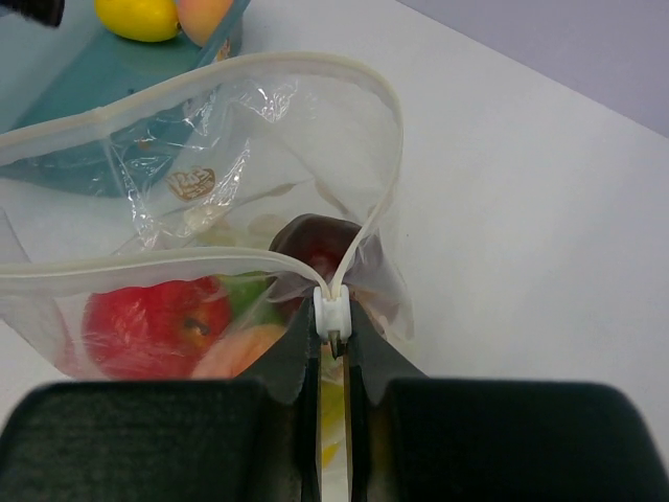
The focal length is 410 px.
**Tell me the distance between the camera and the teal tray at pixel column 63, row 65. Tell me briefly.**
It's about 19.7 in away.

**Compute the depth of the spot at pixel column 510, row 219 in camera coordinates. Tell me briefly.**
It's about 16.4 in away.

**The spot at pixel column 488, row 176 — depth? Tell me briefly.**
It's about 17.5 in away.

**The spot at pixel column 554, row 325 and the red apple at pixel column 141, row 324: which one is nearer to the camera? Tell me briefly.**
The red apple at pixel column 141, row 324 is closest.

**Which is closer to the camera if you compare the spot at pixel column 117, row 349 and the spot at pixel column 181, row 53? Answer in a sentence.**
The spot at pixel column 117, row 349 is nearer the lens.

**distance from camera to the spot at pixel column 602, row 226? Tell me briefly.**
It's 16.4 in away.

